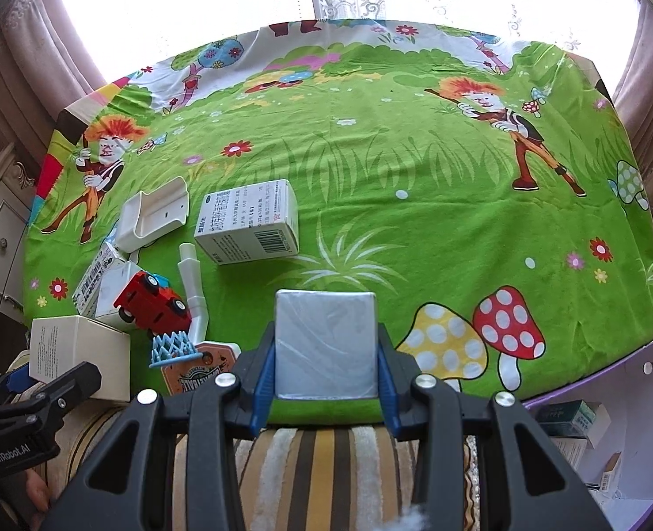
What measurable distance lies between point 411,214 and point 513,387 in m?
0.15

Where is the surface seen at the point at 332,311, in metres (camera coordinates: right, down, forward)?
(0.002, 0.018, 0.105)

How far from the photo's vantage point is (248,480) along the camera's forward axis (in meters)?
0.09

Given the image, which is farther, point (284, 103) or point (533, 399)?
point (284, 103)

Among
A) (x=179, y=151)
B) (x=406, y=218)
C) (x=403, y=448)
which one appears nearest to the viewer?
(x=403, y=448)

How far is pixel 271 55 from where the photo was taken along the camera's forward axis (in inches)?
16.10

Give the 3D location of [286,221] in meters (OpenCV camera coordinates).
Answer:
(-0.025, -0.028, 0.167)

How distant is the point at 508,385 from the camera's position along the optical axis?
0.13 metres

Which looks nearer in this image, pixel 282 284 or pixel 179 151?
pixel 282 284

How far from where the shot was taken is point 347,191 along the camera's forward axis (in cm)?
22.2

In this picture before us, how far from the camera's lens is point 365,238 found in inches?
7.79

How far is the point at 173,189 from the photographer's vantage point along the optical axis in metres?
0.25

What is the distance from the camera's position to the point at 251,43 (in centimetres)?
40.3

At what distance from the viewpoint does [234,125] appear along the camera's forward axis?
306 millimetres

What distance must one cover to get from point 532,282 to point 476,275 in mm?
50

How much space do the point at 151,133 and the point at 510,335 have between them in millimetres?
544

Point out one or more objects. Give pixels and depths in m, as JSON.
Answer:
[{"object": "green cartoon tablecloth", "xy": [411, 231], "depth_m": 0.195}]

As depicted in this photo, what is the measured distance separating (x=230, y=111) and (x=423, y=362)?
38.8 centimetres
